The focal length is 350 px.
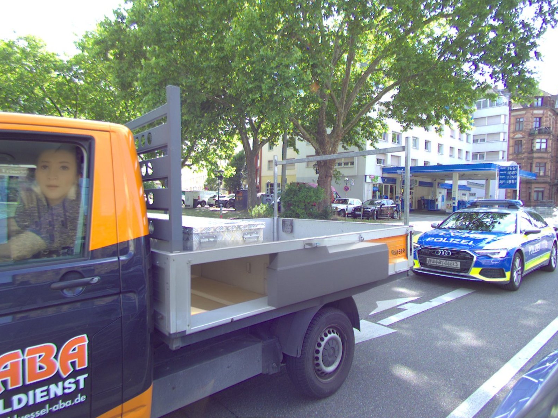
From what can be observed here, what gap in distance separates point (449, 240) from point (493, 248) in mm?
750

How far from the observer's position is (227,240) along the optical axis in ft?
14.2

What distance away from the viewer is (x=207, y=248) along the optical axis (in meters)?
4.11

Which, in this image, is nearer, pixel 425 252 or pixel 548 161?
pixel 425 252

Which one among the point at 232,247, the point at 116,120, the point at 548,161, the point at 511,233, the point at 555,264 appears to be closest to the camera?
the point at 116,120

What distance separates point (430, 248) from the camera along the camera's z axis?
6.85 m

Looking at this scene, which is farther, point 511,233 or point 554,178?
point 554,178

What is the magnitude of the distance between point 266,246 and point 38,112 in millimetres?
3455

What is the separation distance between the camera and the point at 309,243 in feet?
14.7

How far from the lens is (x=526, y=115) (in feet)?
185

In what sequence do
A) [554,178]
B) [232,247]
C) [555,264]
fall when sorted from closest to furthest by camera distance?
[232,247] → [555,264] → [554,178]

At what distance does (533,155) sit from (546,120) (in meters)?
5.54

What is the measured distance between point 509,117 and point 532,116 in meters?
2.86

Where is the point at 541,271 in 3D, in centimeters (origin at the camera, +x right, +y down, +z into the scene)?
(592, 135, 832)

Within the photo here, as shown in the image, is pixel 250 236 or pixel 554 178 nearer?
pixel 250 236

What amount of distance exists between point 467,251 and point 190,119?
20.6 feet

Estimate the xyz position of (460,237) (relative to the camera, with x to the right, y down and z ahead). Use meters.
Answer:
(3.38, 0.51, 6.77)

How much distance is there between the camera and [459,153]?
55.9 m

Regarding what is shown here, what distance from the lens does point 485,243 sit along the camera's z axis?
6356 millimetres

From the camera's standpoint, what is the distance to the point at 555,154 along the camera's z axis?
2297 inches

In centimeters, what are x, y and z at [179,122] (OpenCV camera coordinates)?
(-53, -44, 181)

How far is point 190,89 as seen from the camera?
1640 mm

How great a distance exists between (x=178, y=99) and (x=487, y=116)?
68001 millimetres
